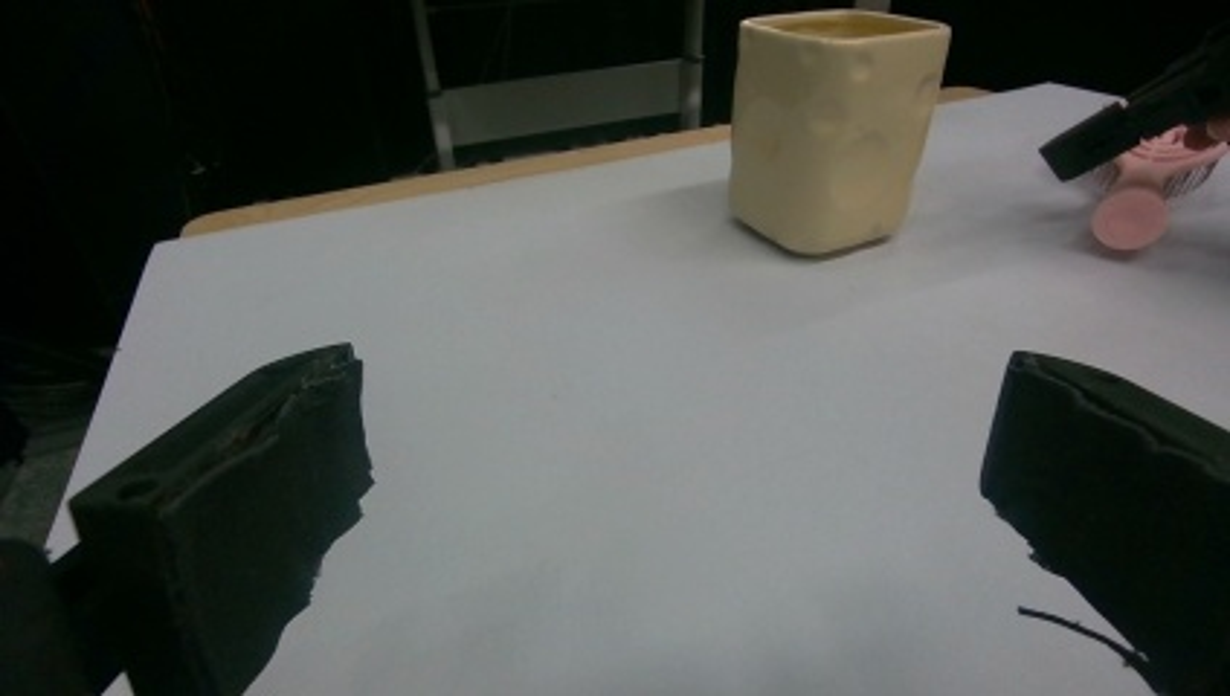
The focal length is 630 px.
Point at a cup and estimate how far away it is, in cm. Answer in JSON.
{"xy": [839, 73], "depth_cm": 28.5}
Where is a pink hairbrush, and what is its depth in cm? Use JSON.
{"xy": [1158, 169], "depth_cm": 38.0}
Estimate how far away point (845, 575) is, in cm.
18.6
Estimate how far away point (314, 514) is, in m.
0.08
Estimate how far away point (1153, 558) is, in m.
0.07
